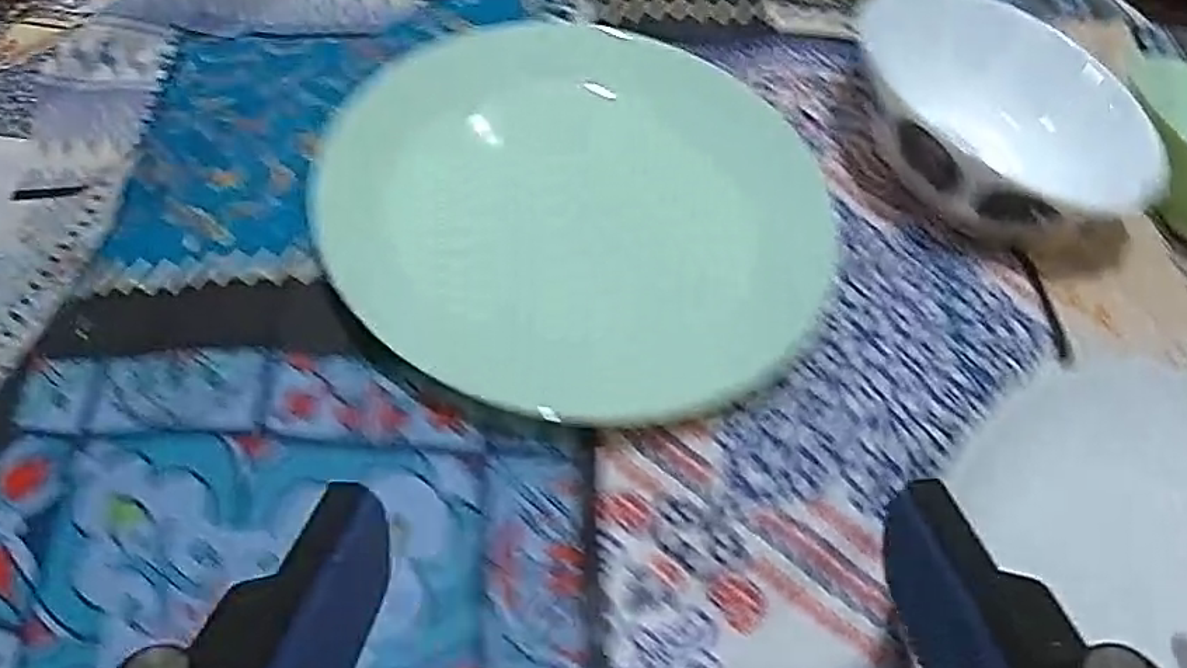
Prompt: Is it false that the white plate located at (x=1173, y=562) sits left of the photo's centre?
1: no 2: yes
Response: 2

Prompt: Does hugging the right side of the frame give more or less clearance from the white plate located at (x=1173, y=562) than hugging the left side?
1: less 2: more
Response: 1

